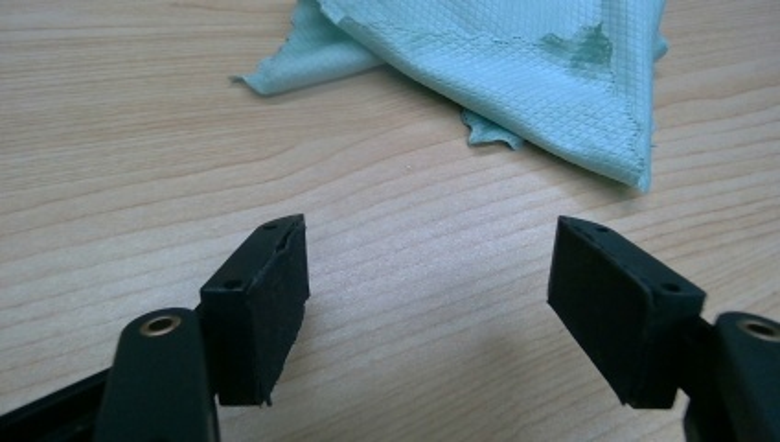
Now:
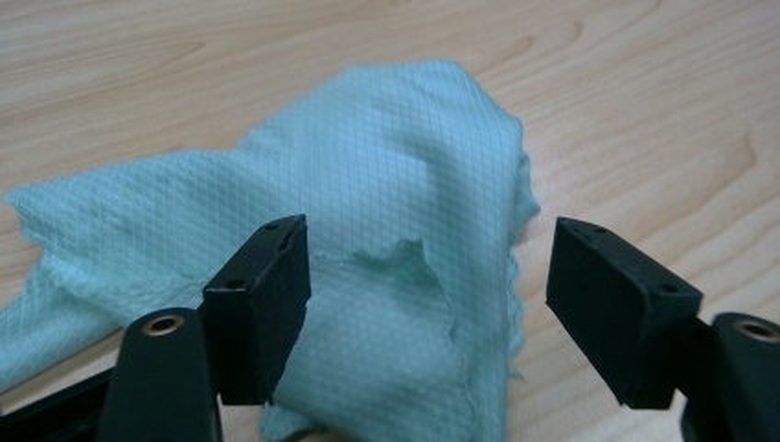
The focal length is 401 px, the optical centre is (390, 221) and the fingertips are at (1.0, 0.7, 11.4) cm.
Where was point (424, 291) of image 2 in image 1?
[596, 61]
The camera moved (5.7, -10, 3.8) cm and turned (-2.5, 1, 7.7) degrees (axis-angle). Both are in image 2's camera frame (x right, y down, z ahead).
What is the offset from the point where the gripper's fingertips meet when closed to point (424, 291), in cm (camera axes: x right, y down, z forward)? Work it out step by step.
In image 1: (596, 61)
Lens distortion: small
Corrected for the turn = (596, 61) rotated by (2.5, -1, -7.7) degrees = (567, 16)
Disparity in y = 16 - 291 = -275 px
Pixels from centre = 16 - 221 = -205 px
Depth = (focal length * move down - pixels from centre * move ahead) / disparity = (401 * (-10) - (-205) * 3.8) / (-275) = (-4010 - (-779)) / (-275) = -3231 / (-275) = 11.7 cm
Right of the camera = (x - centre x) * depth / focal length = (424 - 390) * 11.7 / 401 = 1.0 cm
Down from the camera = (y - centre y) * depth / focal length = (291 - 221) * 11.7 / 401 = 2.0 cm
From the fingertips = (right, down, depth) - fingertips = (1.0, 2.0, 11.7) - (1.0, 0.7, 11.4) = (0.0, 1.3, 0.3) cm
If I closed now, would that point be between the fingertips? maybe
